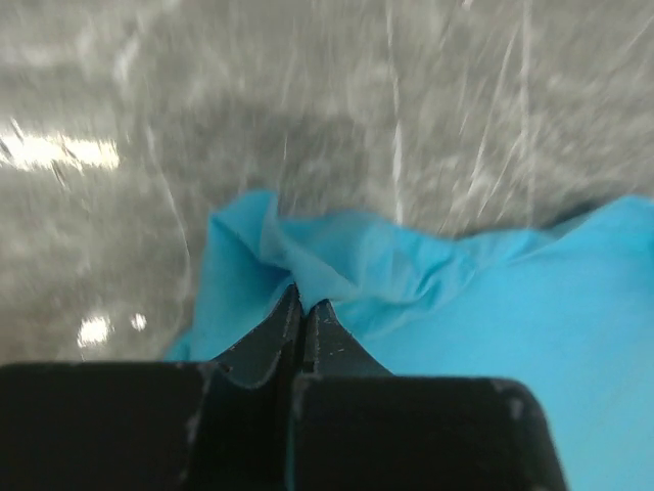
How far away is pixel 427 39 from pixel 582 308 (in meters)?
0.23

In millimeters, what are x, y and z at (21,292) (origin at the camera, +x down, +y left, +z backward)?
(19, 133, -174)

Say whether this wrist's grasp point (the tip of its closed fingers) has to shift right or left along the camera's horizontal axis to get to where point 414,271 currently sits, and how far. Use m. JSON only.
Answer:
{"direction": "right", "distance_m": 0.058}

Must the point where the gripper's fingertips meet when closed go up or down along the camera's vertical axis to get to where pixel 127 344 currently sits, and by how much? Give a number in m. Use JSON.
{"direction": "down", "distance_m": 0.029}

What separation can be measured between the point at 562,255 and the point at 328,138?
0.20m

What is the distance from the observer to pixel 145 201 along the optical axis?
18.5 cm

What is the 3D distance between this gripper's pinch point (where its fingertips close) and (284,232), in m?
0.06

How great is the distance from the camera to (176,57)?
0.582 feet

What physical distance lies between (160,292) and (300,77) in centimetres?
12.8

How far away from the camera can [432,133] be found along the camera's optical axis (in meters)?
0.24

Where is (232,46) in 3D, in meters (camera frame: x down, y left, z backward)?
(-0.094, 0.043, -0.185)

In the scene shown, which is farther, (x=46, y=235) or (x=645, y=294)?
(x=645, y=294)

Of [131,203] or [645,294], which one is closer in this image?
[131,203]

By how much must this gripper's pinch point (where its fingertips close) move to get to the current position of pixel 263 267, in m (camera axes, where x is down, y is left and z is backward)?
(-0.008, 0.025, -0.050)

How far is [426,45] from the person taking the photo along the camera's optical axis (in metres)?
0.22

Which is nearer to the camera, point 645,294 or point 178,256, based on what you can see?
point 178,256

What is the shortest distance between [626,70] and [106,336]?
380 millimetres

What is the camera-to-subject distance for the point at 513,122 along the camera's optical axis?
25.8 cm

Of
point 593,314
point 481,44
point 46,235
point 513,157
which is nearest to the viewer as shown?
point 46,235

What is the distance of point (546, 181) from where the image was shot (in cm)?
28.0

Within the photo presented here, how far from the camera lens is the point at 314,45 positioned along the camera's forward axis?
199 millimetres

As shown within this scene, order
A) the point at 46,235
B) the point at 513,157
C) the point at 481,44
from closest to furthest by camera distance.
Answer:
the point at 46,235
the point at 481,44
the point at 513,157

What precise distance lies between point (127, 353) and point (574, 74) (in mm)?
325

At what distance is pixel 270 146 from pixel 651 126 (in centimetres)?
30.7

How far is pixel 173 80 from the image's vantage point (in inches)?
7.05

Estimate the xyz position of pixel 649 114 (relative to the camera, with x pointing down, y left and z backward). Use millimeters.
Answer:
(-104, -251, -307)

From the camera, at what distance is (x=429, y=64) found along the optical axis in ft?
0.74
